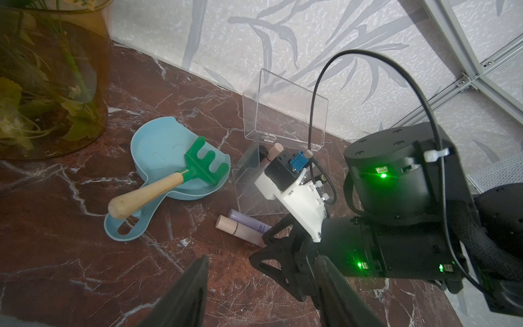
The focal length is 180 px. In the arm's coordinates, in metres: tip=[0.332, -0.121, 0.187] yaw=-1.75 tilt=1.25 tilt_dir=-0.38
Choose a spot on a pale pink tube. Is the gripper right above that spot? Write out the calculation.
Pale pink tube: pixel (226, 224)
Going straight down, the gripper lands at: (179, 303)
Gap right in the image ≈ 0.038 m
Gap up in the image ≈ 0.090 m
Image right, in the arm's axes = (cos(yaw), sin(yaw)) = (cos(-1.75), sin(-1.75)) = (-0.178, -0.984)
Image up, in the arm's axes = (-sin(yaw), cos(yaw)) = (0.984, -0.178)
Move = gap right · image right + gap up · image up = 0.038 · (-0.178, -0.984) + 0.090 · (0.984, -0.178) = (0.082, -0.053) m
Goal = tip + move = (0.332, -0.121) + (0.082, -0.053) = (0.414, -0.174) m
Length of the move = √(0.082² + (-0.053)²) = 0.098 m
Lined up (within 0.02 m)? 0.098 ≥ 0.02, so no
